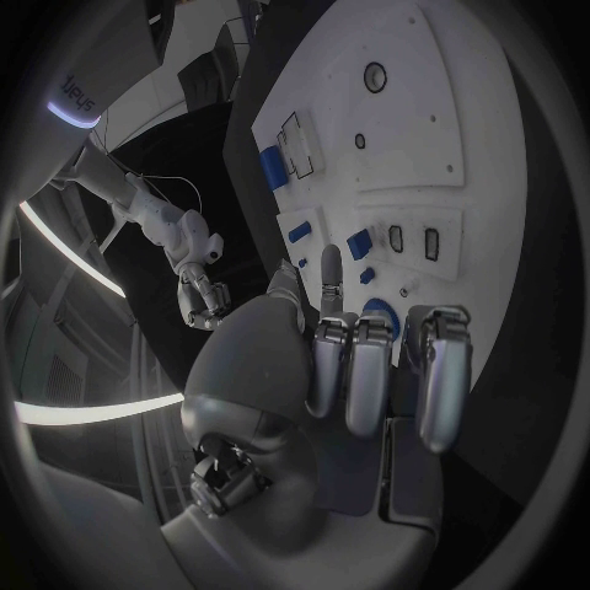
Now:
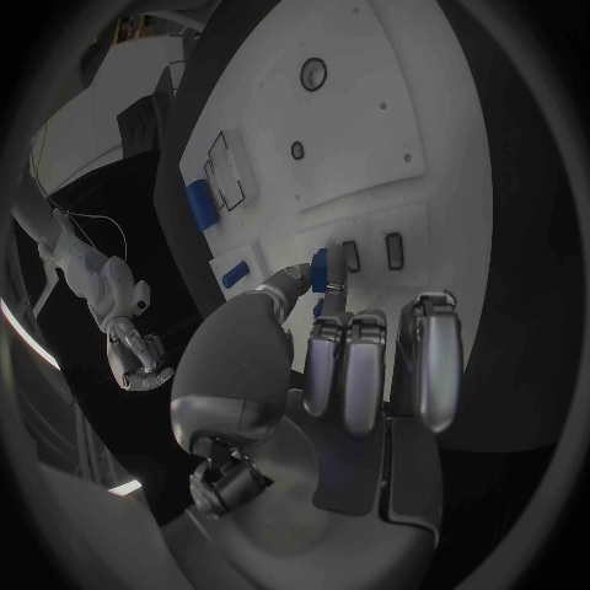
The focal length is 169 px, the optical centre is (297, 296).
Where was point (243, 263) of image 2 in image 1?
[307, 223]
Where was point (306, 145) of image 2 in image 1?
[367, 138]
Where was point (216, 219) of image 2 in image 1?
[286, 181]
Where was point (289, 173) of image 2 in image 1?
[352, 159]
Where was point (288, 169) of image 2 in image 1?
[351, 154]
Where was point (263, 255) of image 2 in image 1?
[325, 219]
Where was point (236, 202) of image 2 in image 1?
[306, 173]
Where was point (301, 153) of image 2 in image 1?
[363, 143]
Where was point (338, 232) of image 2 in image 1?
[388, 216]
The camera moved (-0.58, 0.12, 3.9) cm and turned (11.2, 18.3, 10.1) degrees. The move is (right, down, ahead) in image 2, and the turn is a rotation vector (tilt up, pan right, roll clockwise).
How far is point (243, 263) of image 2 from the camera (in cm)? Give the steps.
Match in image 1: (307, 223)
Lens distortion: too large to triangulate
Estimated depth ~ 22.3 cm
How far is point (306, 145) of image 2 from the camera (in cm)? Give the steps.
Match in image 1: (367, 138)
Lens distortion: too large to triangulate
Estimated depth ~ 11.2 cm
